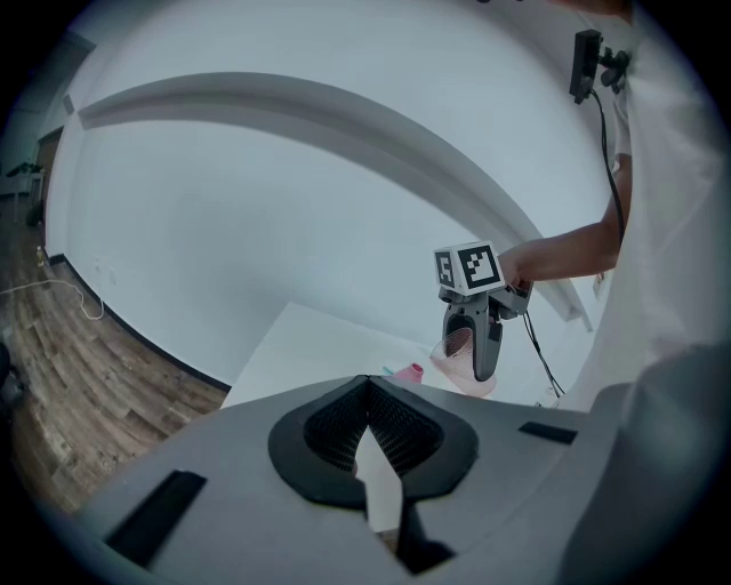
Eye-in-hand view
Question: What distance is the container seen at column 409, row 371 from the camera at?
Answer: 270 mm.

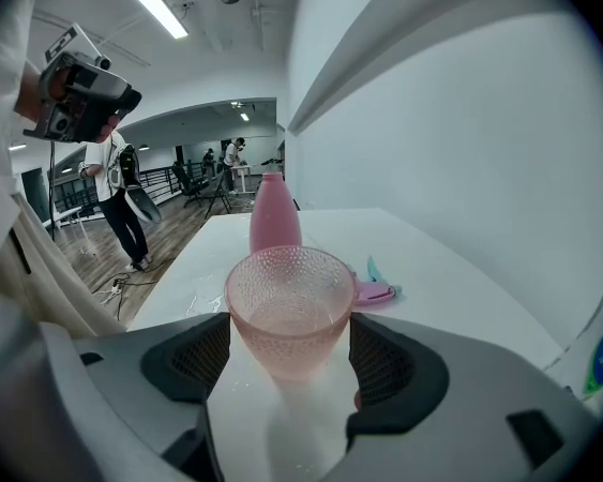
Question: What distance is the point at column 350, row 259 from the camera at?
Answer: 296 mm.

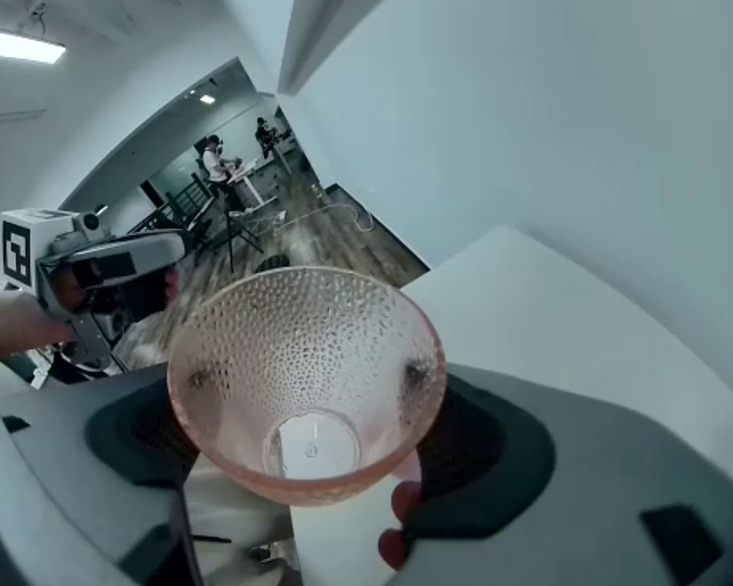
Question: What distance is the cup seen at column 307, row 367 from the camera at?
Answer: 115 mm.

